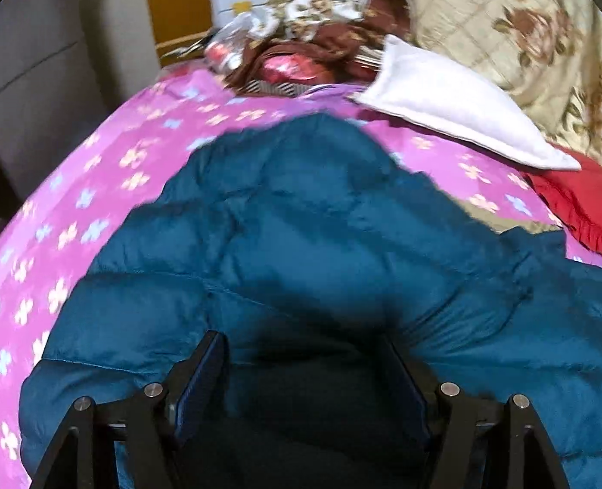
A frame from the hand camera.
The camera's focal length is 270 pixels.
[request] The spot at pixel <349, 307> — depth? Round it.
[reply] 11 centimetres
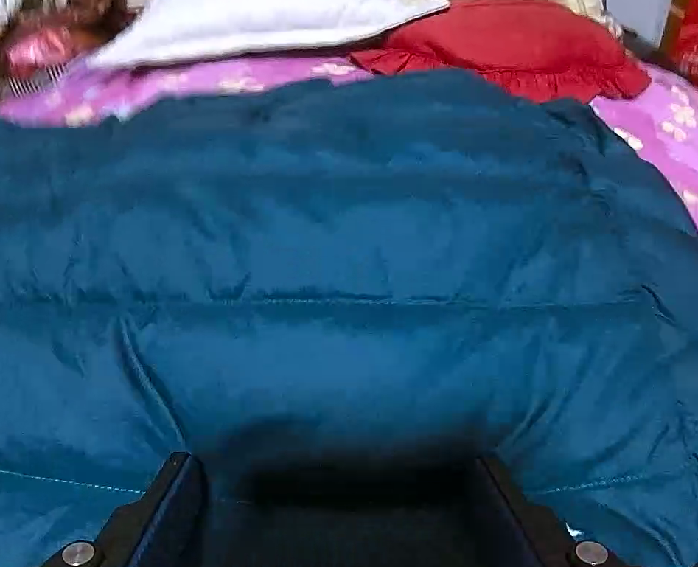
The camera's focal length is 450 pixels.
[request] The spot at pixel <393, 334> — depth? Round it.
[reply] 12 centimetres
